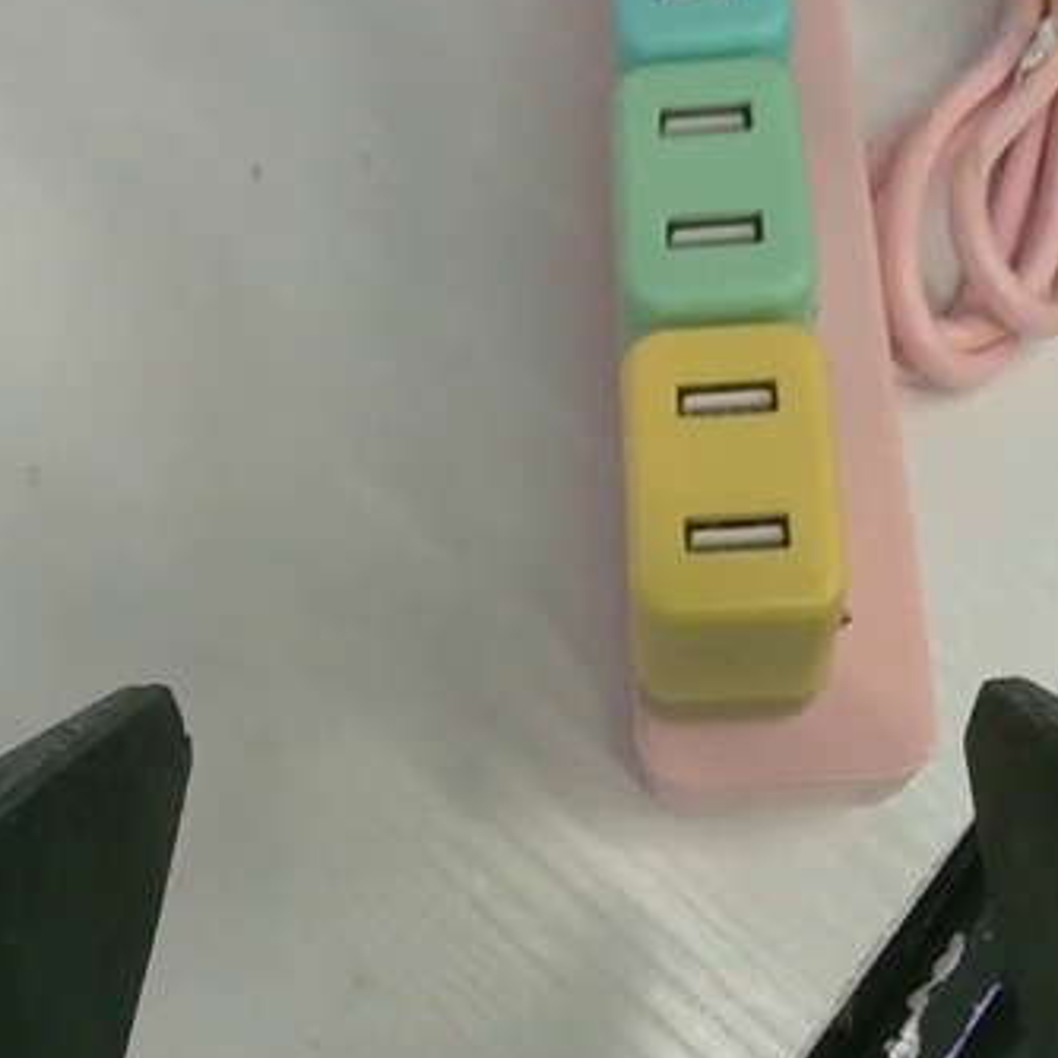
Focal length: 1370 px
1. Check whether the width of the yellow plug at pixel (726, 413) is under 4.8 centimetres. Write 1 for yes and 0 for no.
1
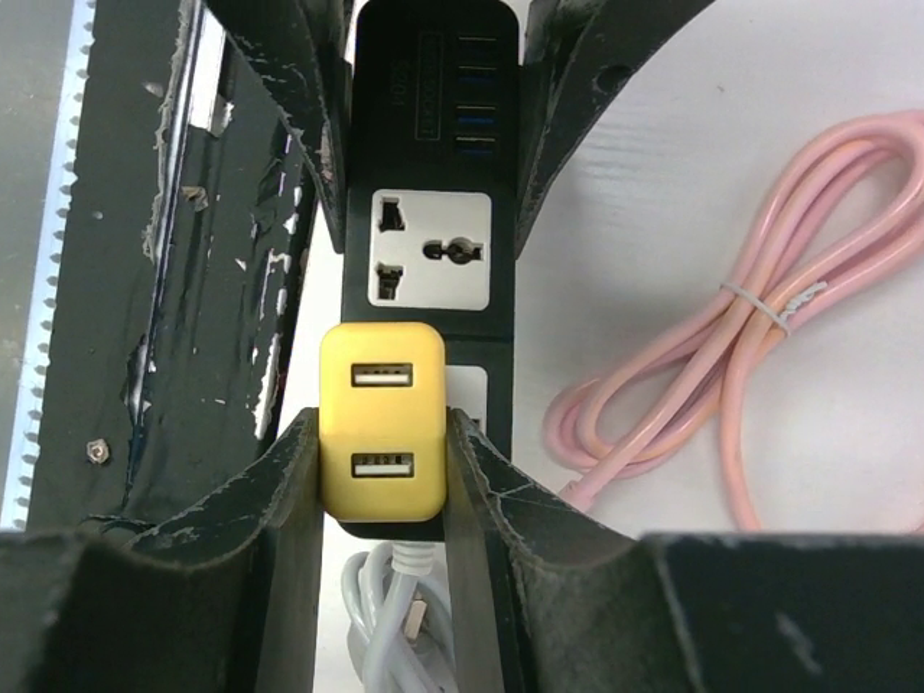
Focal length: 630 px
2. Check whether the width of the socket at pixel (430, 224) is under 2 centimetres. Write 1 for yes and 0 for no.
0
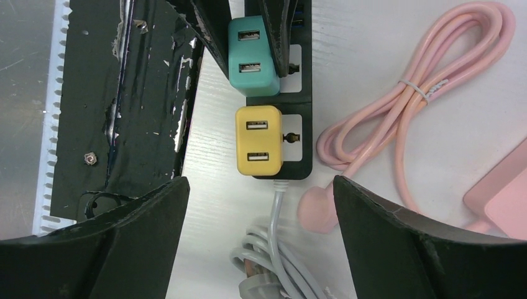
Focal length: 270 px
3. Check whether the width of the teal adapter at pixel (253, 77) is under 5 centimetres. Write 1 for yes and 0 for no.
1
